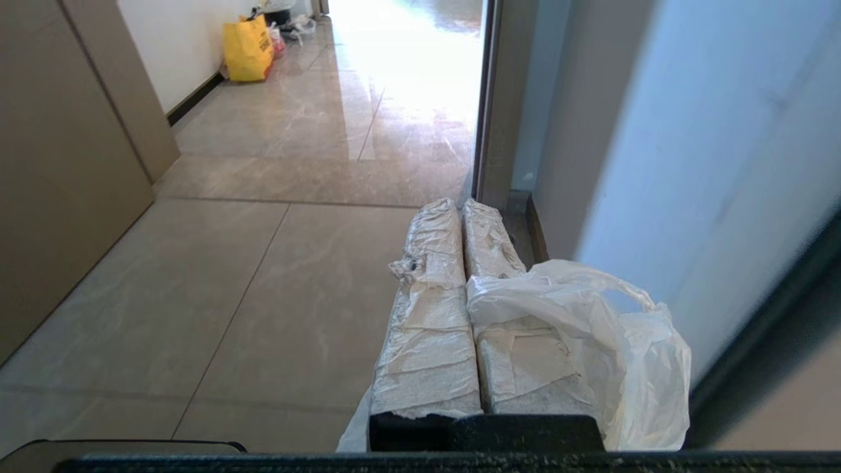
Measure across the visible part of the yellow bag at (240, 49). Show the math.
Actual size ≈ 21.4 cm
Opposite edges: (224, 51), (271, 46)
Size in pixels = √((271 - 224)² + (51 - 46)²) = 47 px
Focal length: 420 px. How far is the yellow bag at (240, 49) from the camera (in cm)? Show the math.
Depth = focal length · actual size / size in pixels = 420 · 21.4 / 47 = 191.2 cm
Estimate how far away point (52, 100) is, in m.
0.940
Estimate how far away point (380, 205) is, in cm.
126.5
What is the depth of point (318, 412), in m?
0.787
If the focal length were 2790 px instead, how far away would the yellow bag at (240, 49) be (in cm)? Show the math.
Depth = focal length · actual size / size in pixels = 2790 · 21.4 / 47 = 1270.3 cm
